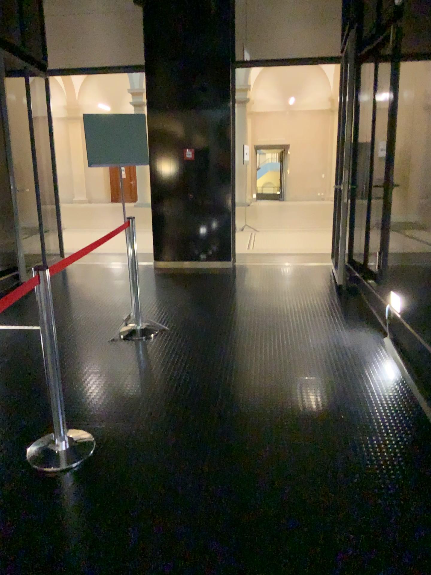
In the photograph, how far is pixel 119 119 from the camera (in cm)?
385

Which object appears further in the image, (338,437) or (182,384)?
(182,384)

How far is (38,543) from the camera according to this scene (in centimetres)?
193

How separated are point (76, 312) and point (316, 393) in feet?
7.12

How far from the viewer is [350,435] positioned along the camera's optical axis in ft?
8.50

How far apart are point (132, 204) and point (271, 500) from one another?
8.66 feet

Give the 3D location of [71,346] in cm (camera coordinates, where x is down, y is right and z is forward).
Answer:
(51, -112, 373)

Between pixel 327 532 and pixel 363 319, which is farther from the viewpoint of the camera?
pixel 363 319

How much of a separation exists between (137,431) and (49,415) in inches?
19.3

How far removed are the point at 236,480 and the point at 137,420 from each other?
2.53 feet

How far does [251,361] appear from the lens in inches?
140

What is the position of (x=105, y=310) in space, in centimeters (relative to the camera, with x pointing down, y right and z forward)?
(25, -96, 418)

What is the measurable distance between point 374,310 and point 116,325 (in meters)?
2.21

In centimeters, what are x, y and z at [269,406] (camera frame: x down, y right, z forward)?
(77, 34, 294)

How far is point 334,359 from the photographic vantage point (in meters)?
3.54

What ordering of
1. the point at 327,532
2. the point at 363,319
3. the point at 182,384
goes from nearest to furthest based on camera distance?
the point at 327,532, the point at 182,384, the point at 363,319

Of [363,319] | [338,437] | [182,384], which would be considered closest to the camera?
[338,437]

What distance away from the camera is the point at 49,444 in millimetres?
2508

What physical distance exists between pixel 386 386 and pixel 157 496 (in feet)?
5.57

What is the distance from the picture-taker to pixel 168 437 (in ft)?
8.66

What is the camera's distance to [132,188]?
395 cm

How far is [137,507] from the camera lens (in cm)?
211
